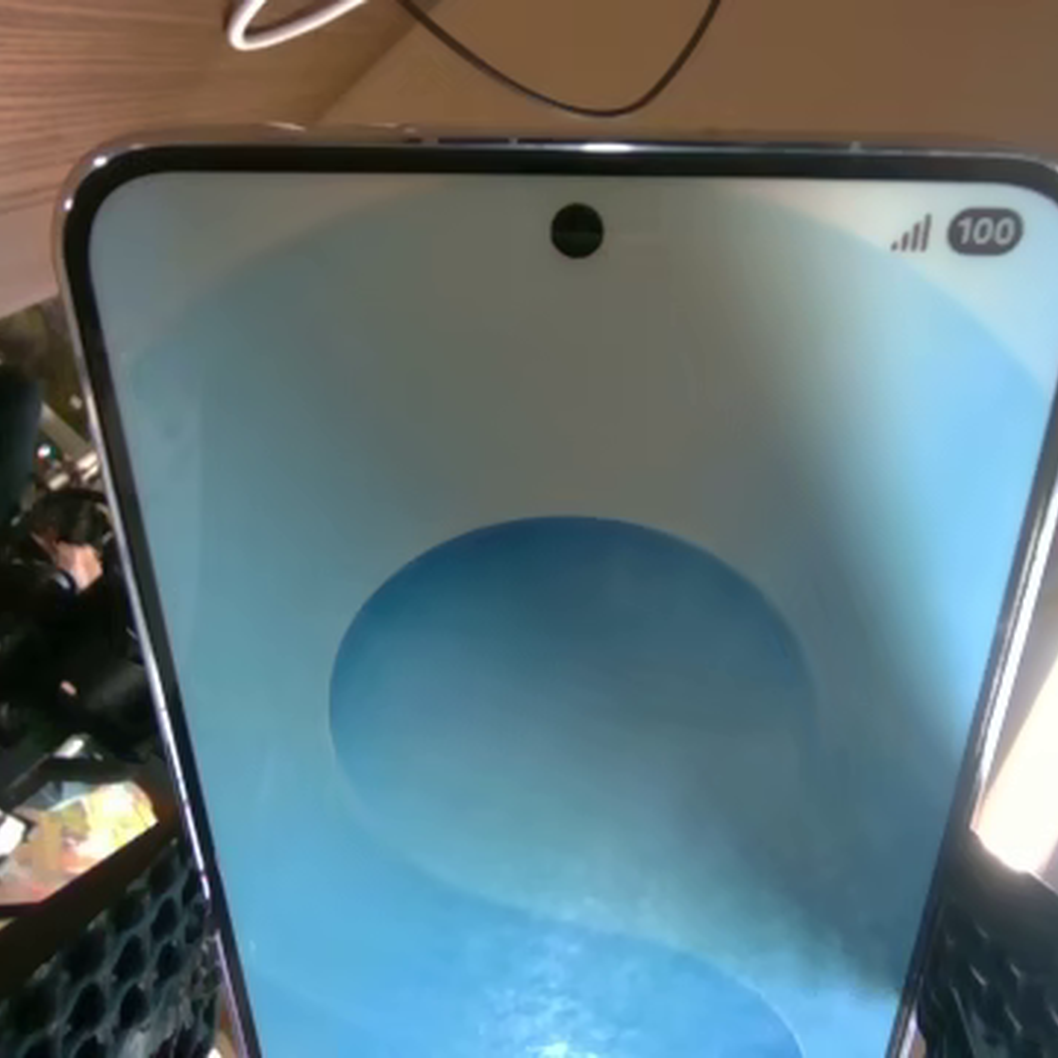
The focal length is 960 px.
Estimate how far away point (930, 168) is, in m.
0.063
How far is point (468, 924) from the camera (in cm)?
9.2
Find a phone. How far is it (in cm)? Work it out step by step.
Position in the image: (583, 421)
Edges: (136, 598), (1030, 598)
Size in the image = 1030 - 136 = 894 px
Actual size ≈ 7.1 cm
Depth = focal length * actual size / size in the image = 960 * 7.1 / 894 = 7.6 cm
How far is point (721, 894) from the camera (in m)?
0.090
